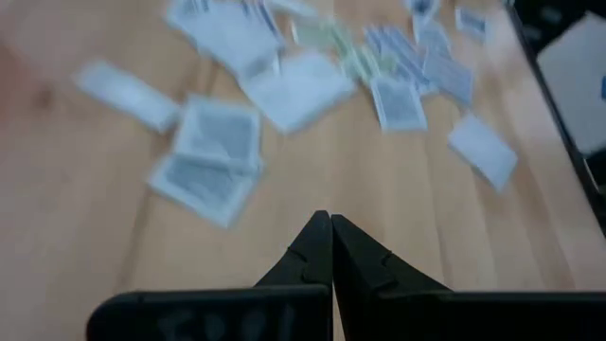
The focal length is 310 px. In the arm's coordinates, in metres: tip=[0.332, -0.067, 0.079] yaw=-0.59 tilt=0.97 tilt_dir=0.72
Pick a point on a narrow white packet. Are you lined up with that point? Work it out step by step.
Narrow white packet: at (110, 84)
Spot straight below the gripper: (278, 275)
Error right in the image ≈ -0.113 m
Error up in the image ≈ 0.104 m
Image right, in the arm's axes = (cos(yaw), sin(yaw)) = (cos(-0.59), sin(-0.59)) = (0.831, -0.556)
Image up, in the arm's axes = (-sin(yaw), cos(yaw)) = (0.556, 0.831)
Move = error right · image right + error up · image up = -0.113 · (0.831, -0.556) + 0.104 · (0.556, 0.831) = (-0.036, 0.149) m
New position = tip + move = (0.332, -0.067) + (-0.036, 0.149) = (0.296, 0.082) m
Distance to move = √((-0.036)² + 0.149²) = 0.153 m
Lined up (within 0.02 m)? 0.153 ≥ 0.02, so no
